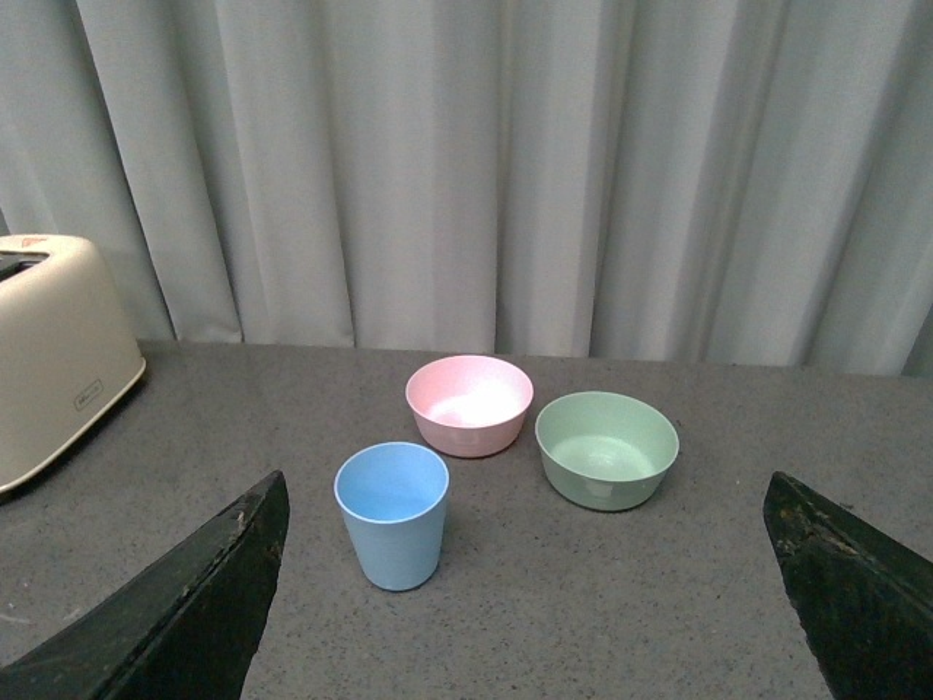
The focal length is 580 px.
Measure the gap from the fingertips to the blue cup at <389, 487>.
(a) 127.0cm
(b) 239.6cm
(c) 67.4cm
(d) 35.7cm
(d)

